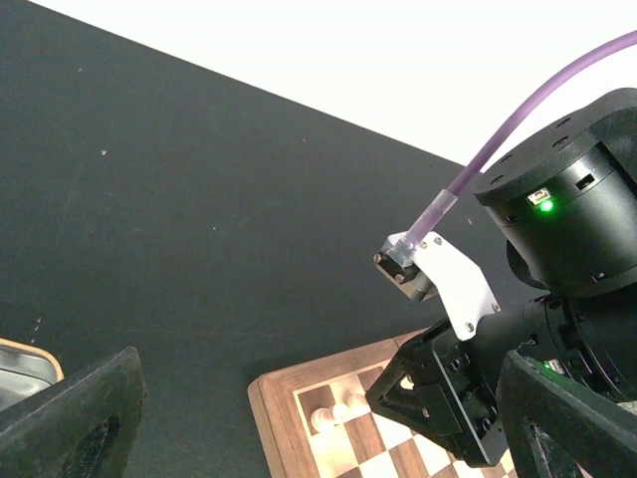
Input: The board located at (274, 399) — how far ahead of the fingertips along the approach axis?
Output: The approach-axis offset between the TCP and the board located at (274, 399) is 132 mm.
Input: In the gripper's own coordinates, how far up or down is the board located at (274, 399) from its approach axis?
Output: The TCP, moving up or down in the end effector's frame to center on the board located at (274, 399), needs to go 154 mm down.
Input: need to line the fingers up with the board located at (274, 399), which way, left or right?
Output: To center on the board located at (274, 399), the arm must translate left.
